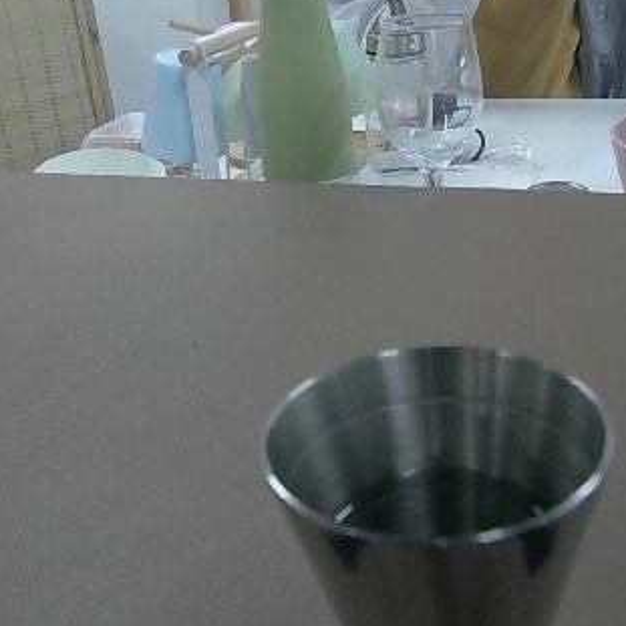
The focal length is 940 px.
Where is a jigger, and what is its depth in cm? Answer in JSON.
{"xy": [433, 474], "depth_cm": 15.0}
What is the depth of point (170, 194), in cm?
62.5
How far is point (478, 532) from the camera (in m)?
0.148
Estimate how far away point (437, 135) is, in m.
0.670
